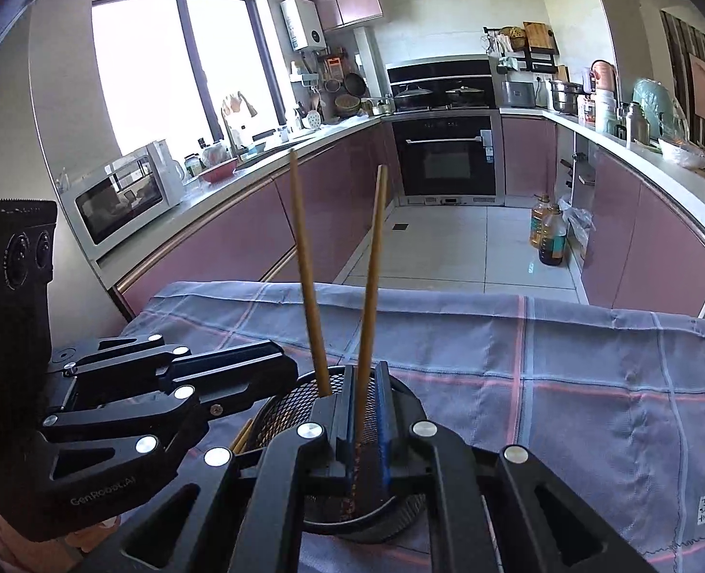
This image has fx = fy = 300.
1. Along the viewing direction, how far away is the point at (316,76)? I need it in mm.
1987 mm
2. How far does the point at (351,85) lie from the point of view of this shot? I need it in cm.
221.1 cm
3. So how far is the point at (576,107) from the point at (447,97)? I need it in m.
1.030 m
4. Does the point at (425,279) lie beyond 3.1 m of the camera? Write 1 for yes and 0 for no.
0
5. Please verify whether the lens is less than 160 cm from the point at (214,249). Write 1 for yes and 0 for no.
1
